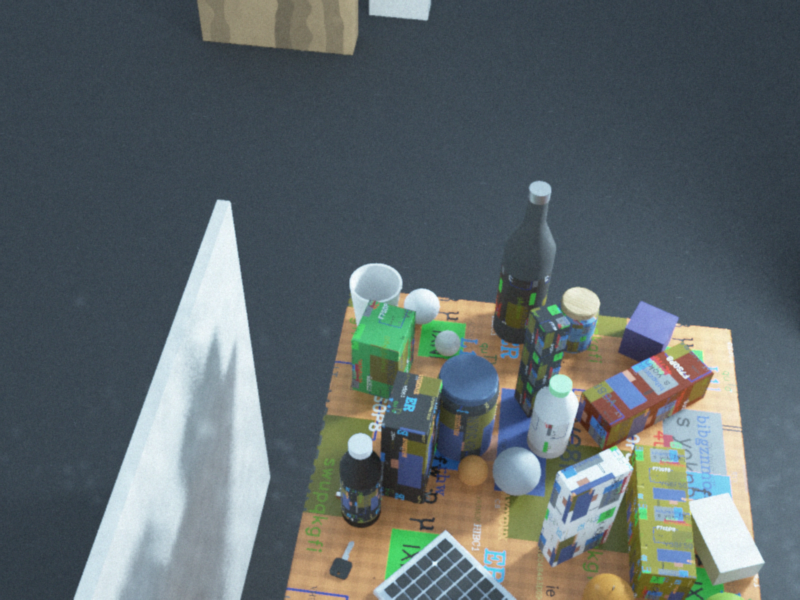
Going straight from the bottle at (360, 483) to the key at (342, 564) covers 0.13 metres.
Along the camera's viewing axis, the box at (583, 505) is 1.23 metres out.
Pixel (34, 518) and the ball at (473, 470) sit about 1.15 metres from each other.
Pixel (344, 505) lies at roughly 1.35 metres from the camera.
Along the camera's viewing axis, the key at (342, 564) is 1.34 metres out.
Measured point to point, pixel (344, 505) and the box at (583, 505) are 0.32 metres apart.
